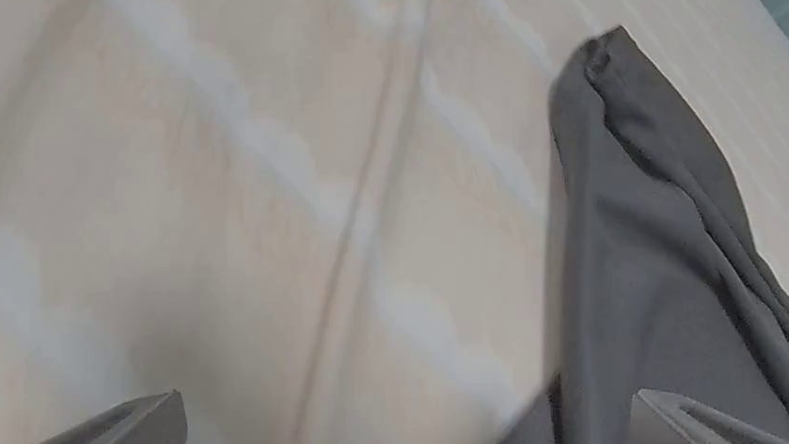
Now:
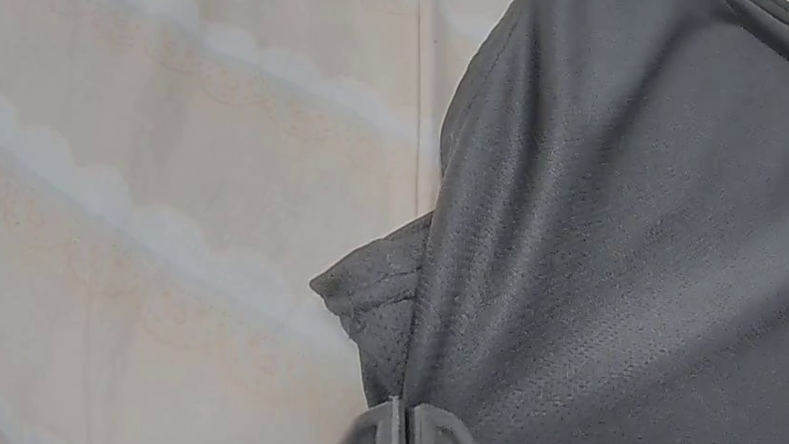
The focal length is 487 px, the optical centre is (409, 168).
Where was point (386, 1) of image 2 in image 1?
[285, 242]
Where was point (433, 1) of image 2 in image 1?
[358, 260]
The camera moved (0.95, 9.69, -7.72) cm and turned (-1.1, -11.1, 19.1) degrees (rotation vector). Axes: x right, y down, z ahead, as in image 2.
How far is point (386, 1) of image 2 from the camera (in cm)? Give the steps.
Match in image 1: (285, 242)
Lens distortion: small
Corrected for the turn = (285, 242) rotated by (1.1, 11.1, -19.1) degrees = (409, 251)
Parallax in y = 251 - 1 = 250 px
Pixels from centre = 251 - 168 = 83 px
Depth = (focal length × move down - pixels from centre × move ahead) / parallax = (487 × 9.69 - 83 × (-7.72)) / 250 = (4719.03 - (-640.76)) / 250 = 5359.79 / 250 = 21.4 cm
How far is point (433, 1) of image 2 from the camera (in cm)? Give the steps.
Match in image 1: (358, 260)
Lens distortion: small
Corrected for the turn = (358, 260) rotated by (1.1, 11.1, -19.1) degrees = (482, 247)
Parallax in y = 247 - 1 = 246 px
Pixels from centre = 247 - 168 = 79 px
Depth = (focal length × move down - pixels from centre × move ahead) / parallax = (487 × 9.69 - 79 × (-7.72)) / 246 = (4719.03 - (-609.88)) / 246 = 5328.91 / 246 = 21.7 cm
